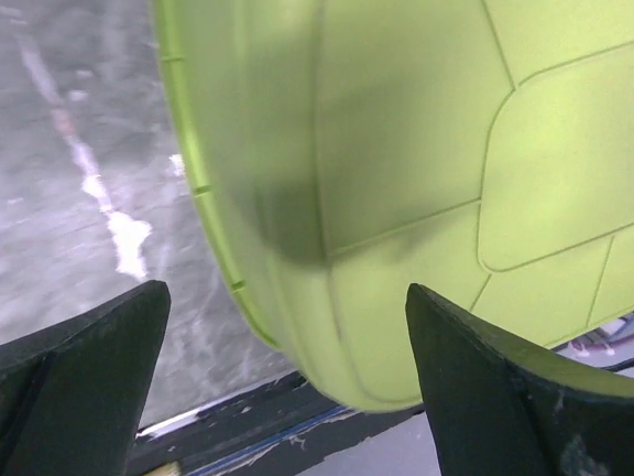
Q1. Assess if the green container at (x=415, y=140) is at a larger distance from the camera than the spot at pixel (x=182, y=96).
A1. no

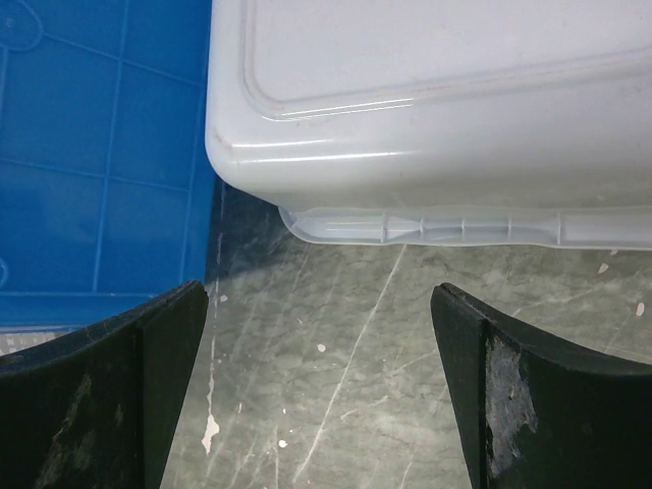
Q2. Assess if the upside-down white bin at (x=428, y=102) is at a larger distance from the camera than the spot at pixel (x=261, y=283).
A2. no

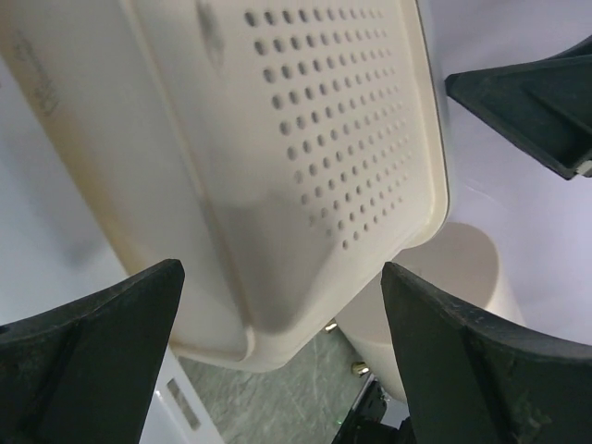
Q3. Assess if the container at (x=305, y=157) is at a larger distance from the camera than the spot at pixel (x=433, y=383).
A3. yes

